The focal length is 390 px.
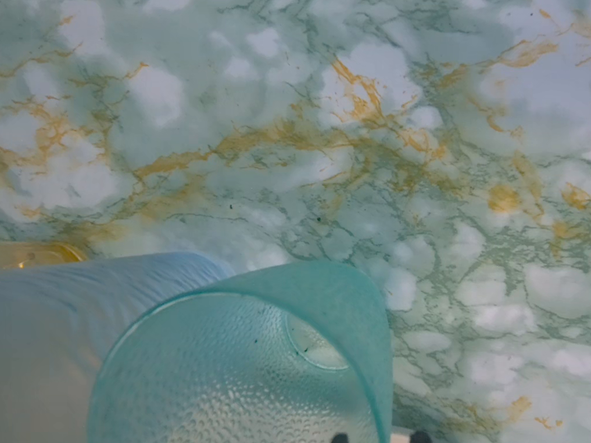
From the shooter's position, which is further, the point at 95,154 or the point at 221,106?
the point at 95,154

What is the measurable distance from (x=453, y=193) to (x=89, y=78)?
8.23 inches

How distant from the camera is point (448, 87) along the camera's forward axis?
18.6 cm

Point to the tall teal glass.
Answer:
(235,406)

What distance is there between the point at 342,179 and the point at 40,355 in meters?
0.138

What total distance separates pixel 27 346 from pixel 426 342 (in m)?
0.161

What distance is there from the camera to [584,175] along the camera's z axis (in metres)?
0.167

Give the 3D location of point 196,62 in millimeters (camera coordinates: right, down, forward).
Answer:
(-50, -80, 227)

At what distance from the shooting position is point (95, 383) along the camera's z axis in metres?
0.111

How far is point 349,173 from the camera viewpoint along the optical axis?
8.02 inches

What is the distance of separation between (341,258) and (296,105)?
0.260ft

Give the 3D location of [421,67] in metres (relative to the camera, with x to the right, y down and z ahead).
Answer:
(0.064, -0.073, 0.189)

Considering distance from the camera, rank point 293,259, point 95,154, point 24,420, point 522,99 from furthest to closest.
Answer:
point 95,154, point 293,259, point 522,99, point 24,420

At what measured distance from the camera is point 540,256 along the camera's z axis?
0.175m

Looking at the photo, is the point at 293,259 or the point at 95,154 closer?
the point at 293,259

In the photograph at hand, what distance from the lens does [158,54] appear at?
9.21 inches

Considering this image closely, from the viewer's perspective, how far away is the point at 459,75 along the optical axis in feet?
0.602

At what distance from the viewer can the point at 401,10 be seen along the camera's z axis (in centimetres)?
19.1
